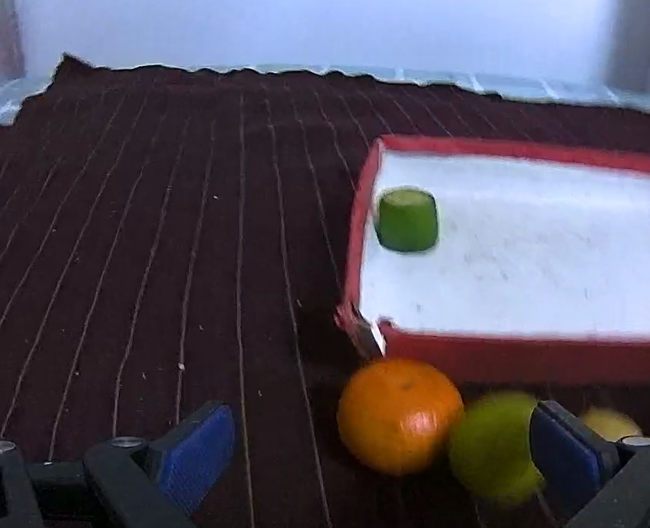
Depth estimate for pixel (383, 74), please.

64.8 centimeters

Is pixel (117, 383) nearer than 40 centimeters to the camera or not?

Yes

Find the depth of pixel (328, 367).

23.6 centimeters

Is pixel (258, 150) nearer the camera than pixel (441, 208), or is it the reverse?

Pixel (441, 208)

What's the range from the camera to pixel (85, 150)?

44.1 centimeters

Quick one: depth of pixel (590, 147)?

46.4 centimeters

